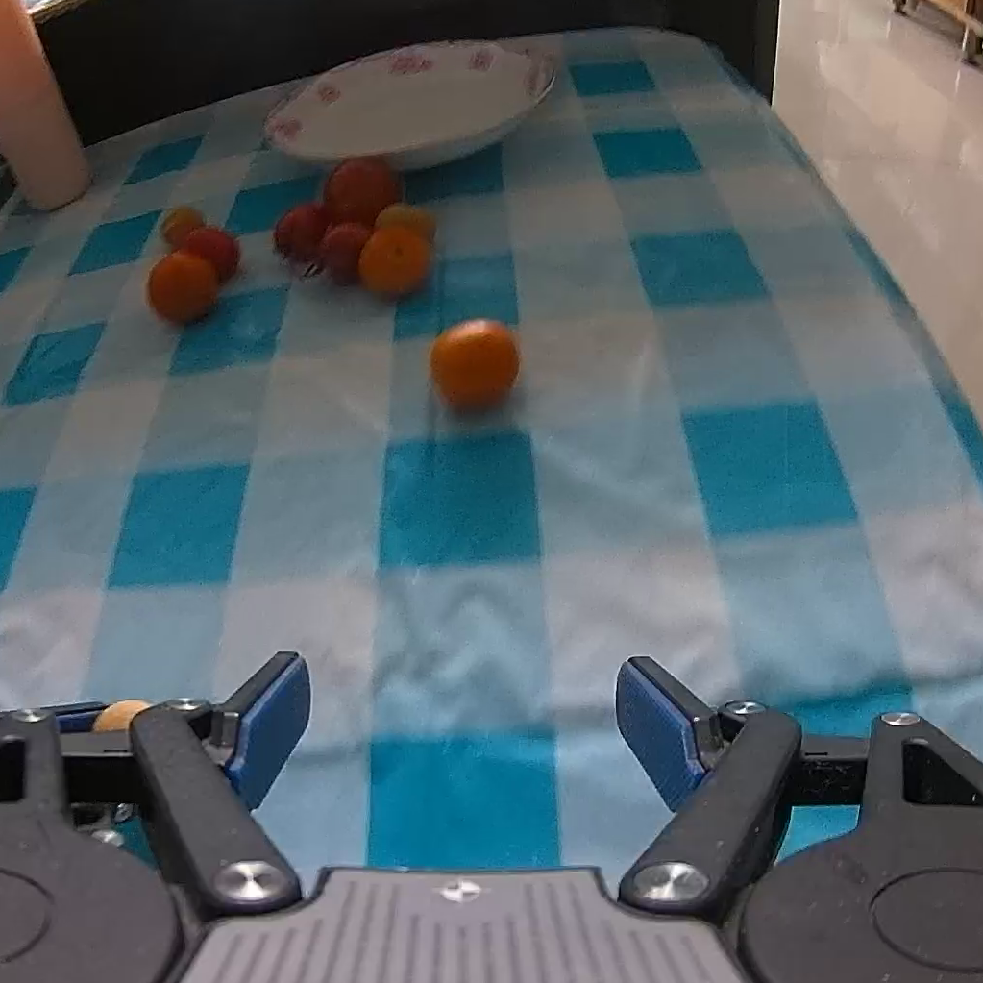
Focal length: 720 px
Input: In the picture, would the lone orange at (473, 362) be moved right or left to get to the pink cylinder?
Output: Left
Input: Taking the pink cylinder as the reference point, is the white flowered bowl at (418, 101) to the right or to the left in the picture?
Output: Right
Input: Is the lone orange at (473, 362) narrow enough to be grasped by fingers that can open only to 2 inches? True or false?
Output: True
Input: Look at the white flowered bowl at (418, 101). Is the lone orange at (473, 362) closer to the camera than that, or farther?
Output: Closer
